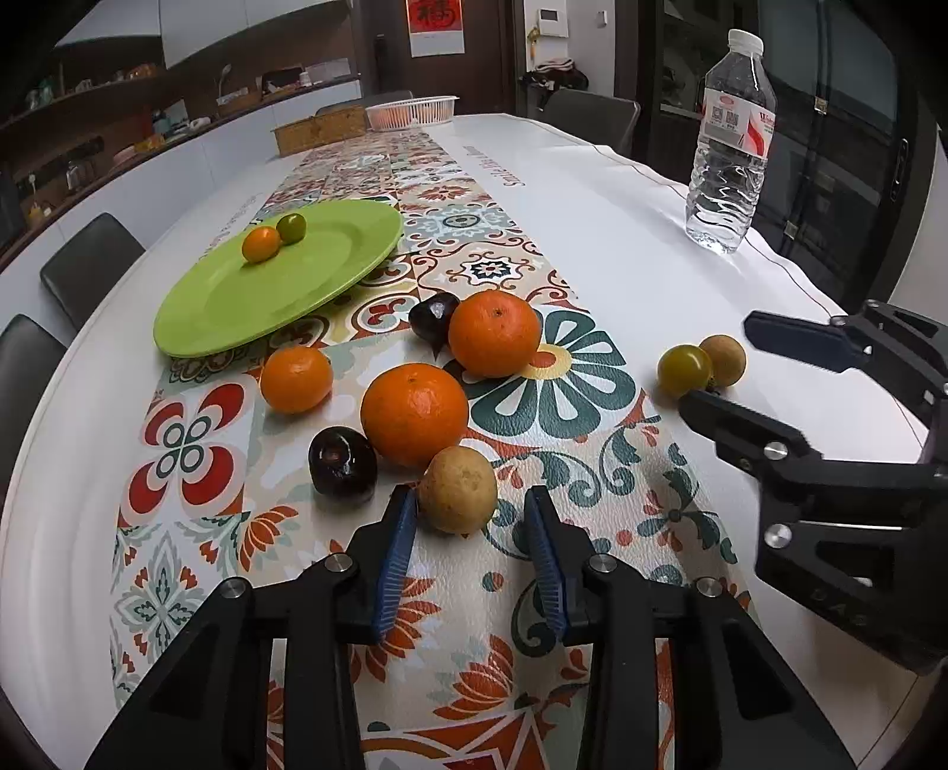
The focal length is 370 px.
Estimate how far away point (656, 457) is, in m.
0.137
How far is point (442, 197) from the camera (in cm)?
32.9
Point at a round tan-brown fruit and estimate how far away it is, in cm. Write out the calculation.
Location: (459, 485)
Edge pixels: (425, 472), (494, 510)
Apparent size = √((494 − 425)² + (510 − 472)²) = 79 px
Real size ≈ 2.4 cm
Distance from the camera = focal length × real size / apparent size = 370 × 2.4 / 79 = 11.2 cm
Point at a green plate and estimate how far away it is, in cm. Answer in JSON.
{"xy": [225, 303], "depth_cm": 22.9}
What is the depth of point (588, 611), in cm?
6.6
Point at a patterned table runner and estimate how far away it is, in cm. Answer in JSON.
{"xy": [218, 498], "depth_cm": 13.4}
